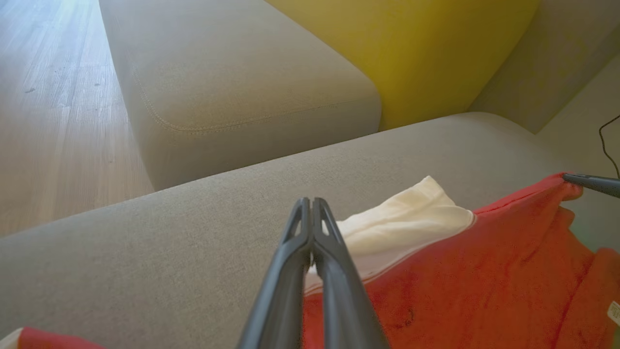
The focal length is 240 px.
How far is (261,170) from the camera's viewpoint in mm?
300

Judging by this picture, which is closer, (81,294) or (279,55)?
(81,294)

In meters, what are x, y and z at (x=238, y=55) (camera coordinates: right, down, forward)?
(-0.159, -0.287, 0.521)

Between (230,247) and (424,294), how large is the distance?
0.186 m

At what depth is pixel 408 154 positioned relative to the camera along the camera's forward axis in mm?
362

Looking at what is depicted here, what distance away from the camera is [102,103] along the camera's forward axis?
33.90 inches

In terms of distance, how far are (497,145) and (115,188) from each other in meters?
0.939

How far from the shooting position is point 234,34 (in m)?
0.589

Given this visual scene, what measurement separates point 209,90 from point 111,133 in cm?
59.9

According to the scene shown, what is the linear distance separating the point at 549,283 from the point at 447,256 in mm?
126

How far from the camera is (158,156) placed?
0.399 meters

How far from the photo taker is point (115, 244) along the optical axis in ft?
0.674

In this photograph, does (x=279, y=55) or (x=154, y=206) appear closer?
(x=154, y=206)

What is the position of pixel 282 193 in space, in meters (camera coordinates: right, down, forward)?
(-0.031, 0.010, 0.273)

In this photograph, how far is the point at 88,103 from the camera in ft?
2.778

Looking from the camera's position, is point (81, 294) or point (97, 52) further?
point (97, 52)

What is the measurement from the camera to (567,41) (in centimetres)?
52.3
